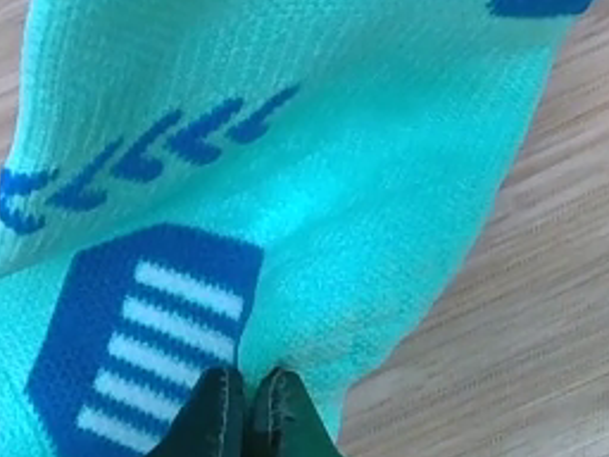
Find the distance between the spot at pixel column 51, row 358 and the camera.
The camera sees the spot at pixel column 51, row 358 at a depth of 5.6in.
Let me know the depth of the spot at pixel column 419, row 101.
From the lens, the spot at pixel column 419, row 101 is about 5.7in away.
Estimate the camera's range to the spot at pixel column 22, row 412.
The spot at pixel column 22, row 412 has a depth from the camera of 5.6in.
